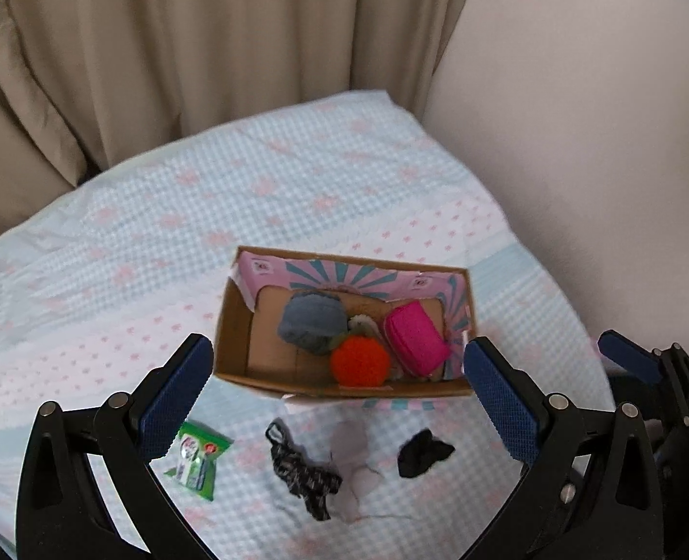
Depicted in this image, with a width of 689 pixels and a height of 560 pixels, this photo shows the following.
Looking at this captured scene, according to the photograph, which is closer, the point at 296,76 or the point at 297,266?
the point at 297,266

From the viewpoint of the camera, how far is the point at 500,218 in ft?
1.856

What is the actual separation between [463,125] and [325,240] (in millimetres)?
561

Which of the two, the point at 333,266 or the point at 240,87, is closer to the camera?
the point at 333,266

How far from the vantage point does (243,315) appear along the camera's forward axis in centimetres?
39.5

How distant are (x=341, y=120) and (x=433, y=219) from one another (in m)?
0.306

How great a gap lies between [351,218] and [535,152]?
472mm

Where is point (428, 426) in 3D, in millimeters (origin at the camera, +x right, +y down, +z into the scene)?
(119, 211, 380)

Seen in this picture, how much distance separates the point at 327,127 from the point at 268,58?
0.803 ft

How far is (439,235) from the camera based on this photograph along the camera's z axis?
524 millimetres

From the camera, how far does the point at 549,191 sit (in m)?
0.560

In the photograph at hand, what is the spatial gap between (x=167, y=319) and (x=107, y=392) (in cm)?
17.4

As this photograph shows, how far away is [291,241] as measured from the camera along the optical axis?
0.497m

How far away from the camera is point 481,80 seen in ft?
1.905

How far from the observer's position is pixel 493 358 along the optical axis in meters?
0.092

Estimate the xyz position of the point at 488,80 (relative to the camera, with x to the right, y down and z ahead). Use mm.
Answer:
(366, -487, 562)

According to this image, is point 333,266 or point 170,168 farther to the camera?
point 170,168

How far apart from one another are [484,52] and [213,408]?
0.929m

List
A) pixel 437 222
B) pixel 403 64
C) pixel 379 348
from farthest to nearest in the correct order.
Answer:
pixel 403 64, pixel 437 222, pixel 379 348

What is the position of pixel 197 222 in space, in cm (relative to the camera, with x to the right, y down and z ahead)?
(-27.2, -10.1, 49.8)

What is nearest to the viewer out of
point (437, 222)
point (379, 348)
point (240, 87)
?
point (379, 348)

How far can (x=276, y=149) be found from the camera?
1.832 ft

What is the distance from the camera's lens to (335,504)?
1.058ft
